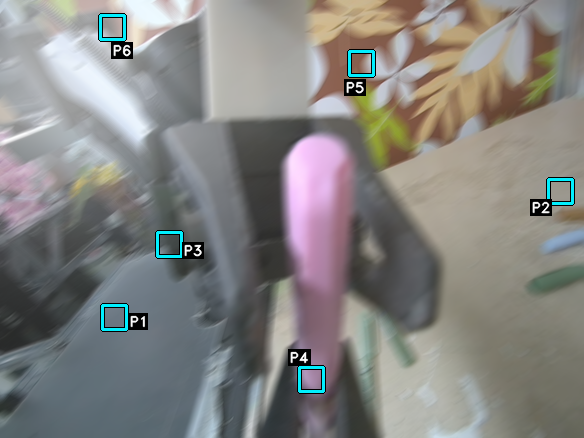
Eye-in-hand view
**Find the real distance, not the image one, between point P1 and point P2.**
The Euclidean distance from point P1 to point P2 measures 876 millimeters.

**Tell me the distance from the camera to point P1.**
The camera is separated from point P1 by 600 millimeters.

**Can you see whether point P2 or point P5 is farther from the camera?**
Comparing point P2 with point P5, the object at greater depth is point P5.

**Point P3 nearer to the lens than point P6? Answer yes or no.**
Yes

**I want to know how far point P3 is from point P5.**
The distance of point P3 from point P5 is about 575 millimeters.

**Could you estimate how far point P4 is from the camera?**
The camera's distance to point P4 comes out to 67 millimeters.

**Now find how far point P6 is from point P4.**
Measured in 3D, the distance from point P4 to point P6 is 390 millimeters.

